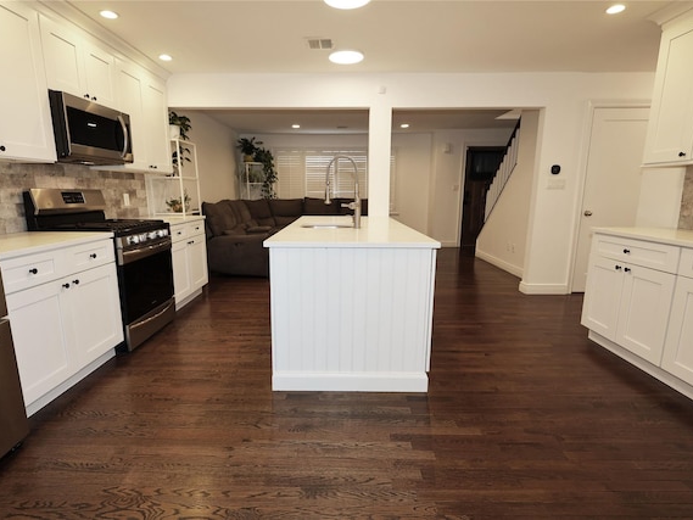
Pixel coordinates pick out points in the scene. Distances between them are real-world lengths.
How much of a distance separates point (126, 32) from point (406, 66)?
2481 millimetres

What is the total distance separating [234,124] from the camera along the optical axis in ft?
21.2

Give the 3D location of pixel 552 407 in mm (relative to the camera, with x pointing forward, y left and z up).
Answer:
(2016, -1141, -820)

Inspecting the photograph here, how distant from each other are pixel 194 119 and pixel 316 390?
4737 millimetres

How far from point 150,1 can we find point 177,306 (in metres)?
2.51

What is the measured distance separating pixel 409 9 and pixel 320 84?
5.23 feet

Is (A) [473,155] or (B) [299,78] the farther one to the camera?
(A) [473,155]

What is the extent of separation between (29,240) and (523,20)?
3509mm

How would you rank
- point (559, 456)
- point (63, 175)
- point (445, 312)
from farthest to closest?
point (445, 312) > point (63, 175) > point (559, 456)

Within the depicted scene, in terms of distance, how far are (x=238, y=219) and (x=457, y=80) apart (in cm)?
370

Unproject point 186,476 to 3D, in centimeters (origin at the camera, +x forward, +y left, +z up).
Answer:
(148, 67, -90)

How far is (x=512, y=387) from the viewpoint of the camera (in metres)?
2.20

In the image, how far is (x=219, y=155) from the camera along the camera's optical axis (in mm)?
6309

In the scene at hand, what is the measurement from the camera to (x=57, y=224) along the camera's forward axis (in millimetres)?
2465

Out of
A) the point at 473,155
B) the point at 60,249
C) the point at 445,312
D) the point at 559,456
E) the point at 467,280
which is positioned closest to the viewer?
the point at 559,456

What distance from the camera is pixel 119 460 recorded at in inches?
61.2

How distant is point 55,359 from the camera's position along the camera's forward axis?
1902mm

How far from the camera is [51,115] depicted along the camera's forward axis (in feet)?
7.47

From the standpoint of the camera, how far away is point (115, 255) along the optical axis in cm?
245

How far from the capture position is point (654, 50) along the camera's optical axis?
3169mm

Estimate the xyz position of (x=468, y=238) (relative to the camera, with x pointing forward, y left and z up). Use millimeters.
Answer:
(7538, -2535, 457)

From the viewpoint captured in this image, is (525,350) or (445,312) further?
(445,312)

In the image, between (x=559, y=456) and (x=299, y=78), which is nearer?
(x=559, y=456)
